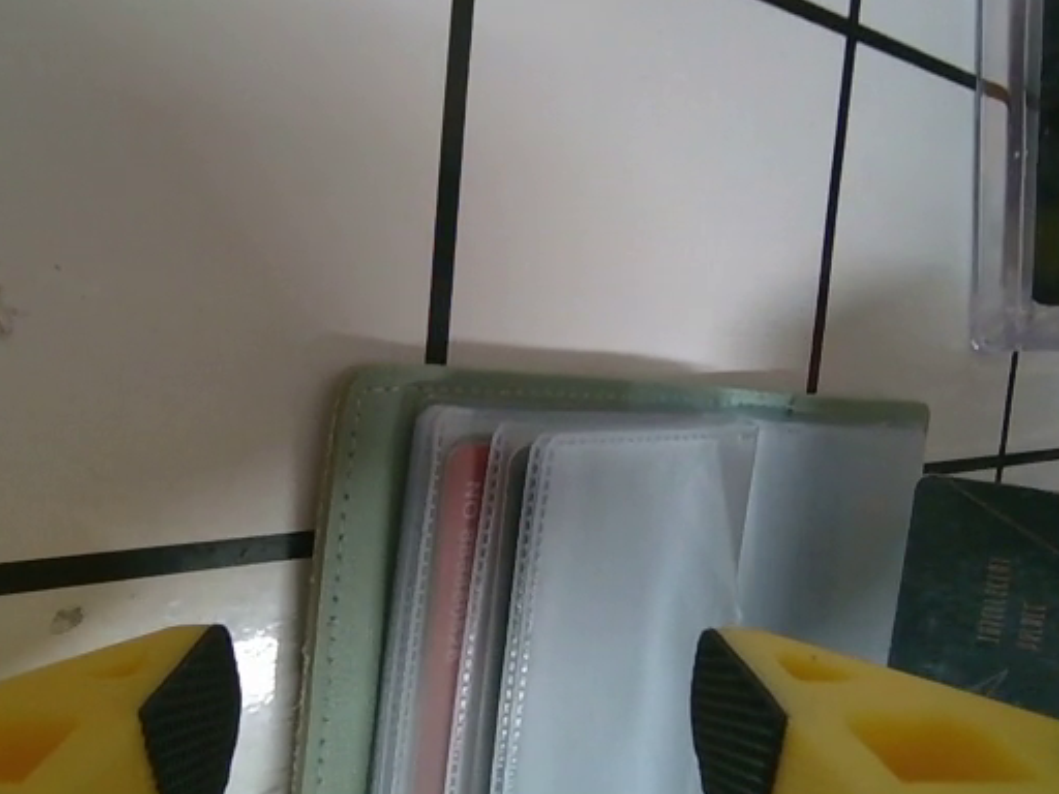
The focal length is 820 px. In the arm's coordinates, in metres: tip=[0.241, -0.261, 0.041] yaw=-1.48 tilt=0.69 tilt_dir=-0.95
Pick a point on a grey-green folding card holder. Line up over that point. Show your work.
Grey-green folding card holder: at (381, 402)
Spot straight below the gripper: (338, 578)
Offset right in the picture ≈ 0.007 m
Offset up in the picture ≈ 0.025 m
Picture right, in the arm's axes = (cos(yaw), sin(yaw)) = (cos(-1.48), sin(-1.48)) = (0.091, -0.996)
Picture up, in the arm's axes = (-sin(yaw), cos(yaw)) = (0.996, 0.091)
Move = offset right · picture right + offset up · picture up = 0.007 · (0.091, -0.996) + 0.025 · (0.996, 0.091) = (0.026, -0.005) m
New position = tip + move = (0.241, -0.261) + (0.026, -0.005) = (0.267, -0.266) m
Distance to move = √(0.026² + (-0.005)²) = 0.026 m
Lined up already (within 0.02 m)? 0.026 ≥ 0.02, so no
